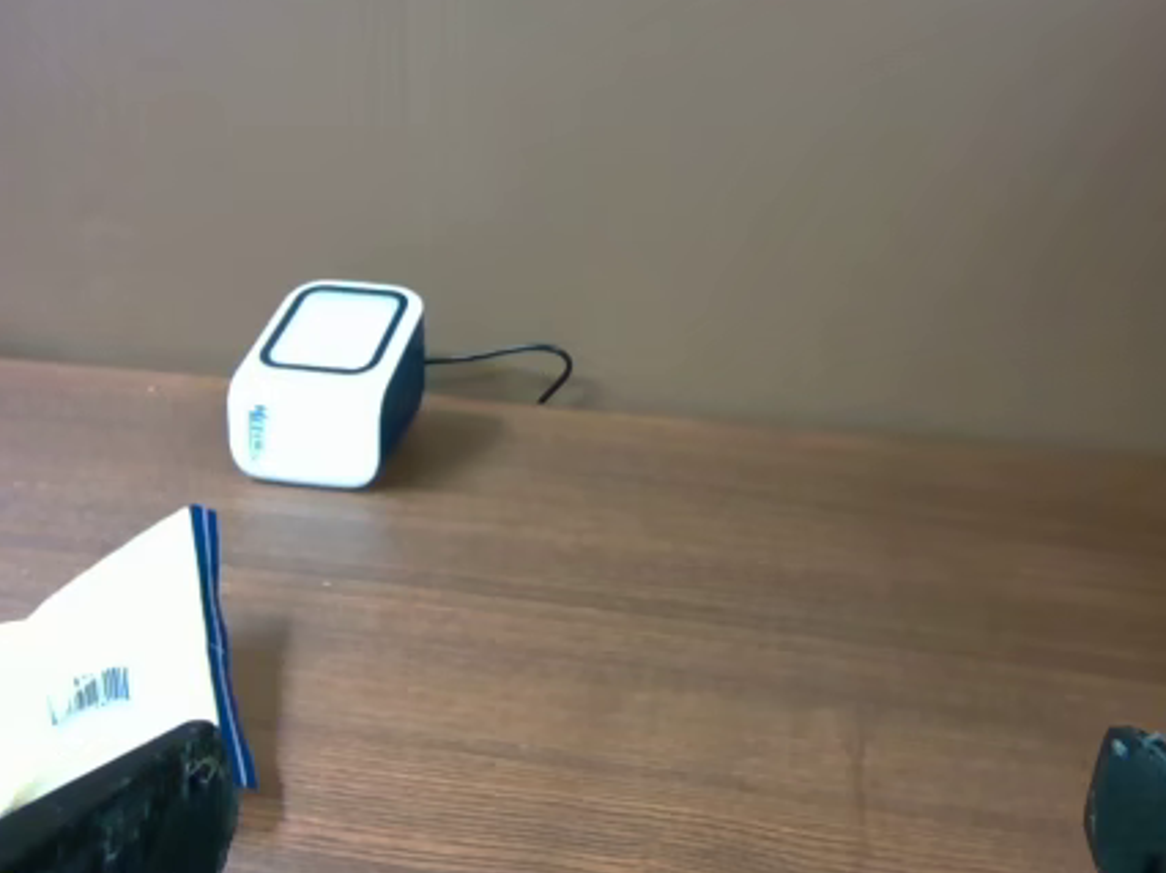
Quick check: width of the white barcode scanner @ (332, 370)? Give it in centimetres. 10.7 centimeters
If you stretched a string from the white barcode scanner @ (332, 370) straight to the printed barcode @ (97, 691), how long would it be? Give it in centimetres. 23.0 centimeters
